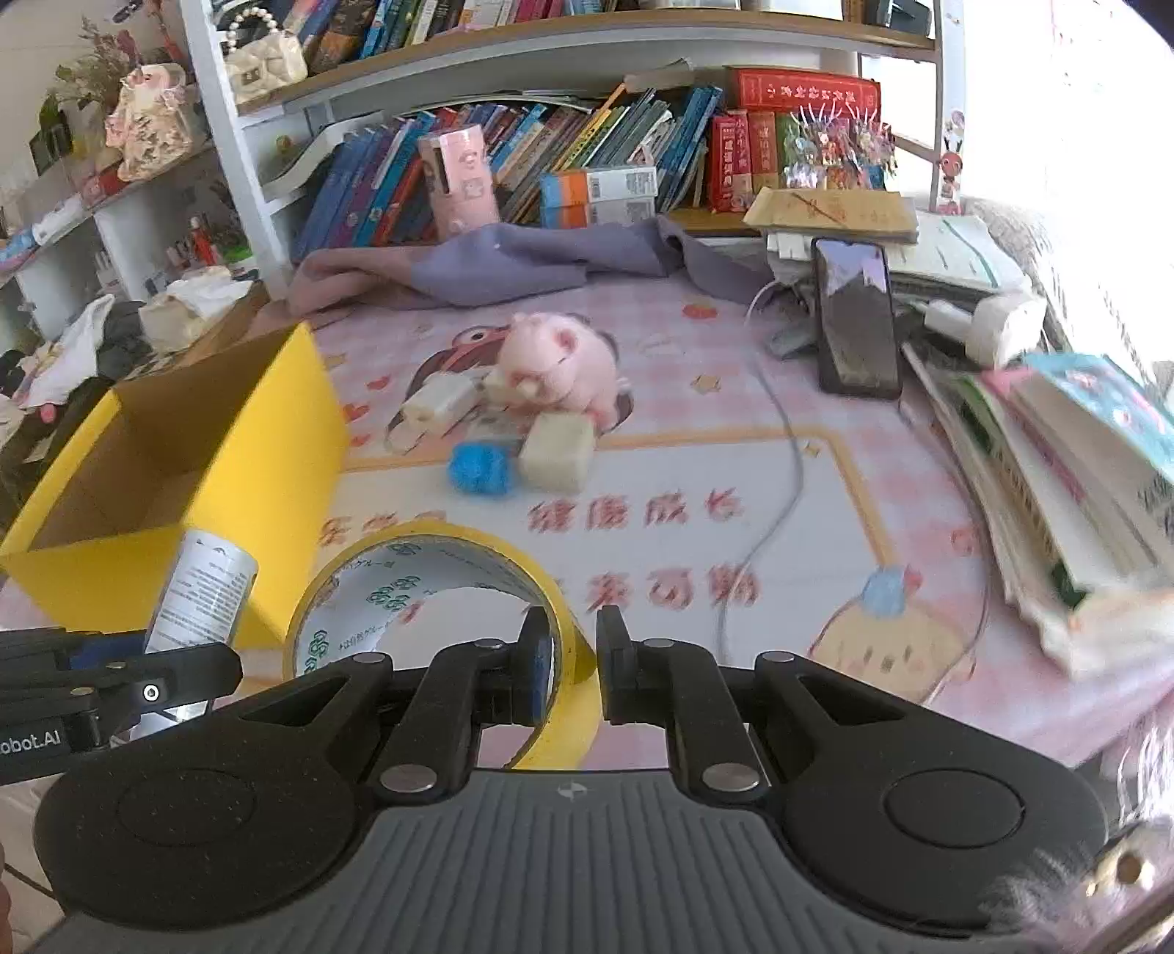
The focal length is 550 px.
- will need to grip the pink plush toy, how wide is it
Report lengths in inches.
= 2.5
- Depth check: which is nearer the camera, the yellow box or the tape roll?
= tape roll
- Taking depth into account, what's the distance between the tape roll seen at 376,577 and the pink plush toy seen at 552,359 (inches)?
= 9.2
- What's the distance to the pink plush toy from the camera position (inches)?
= 13.8
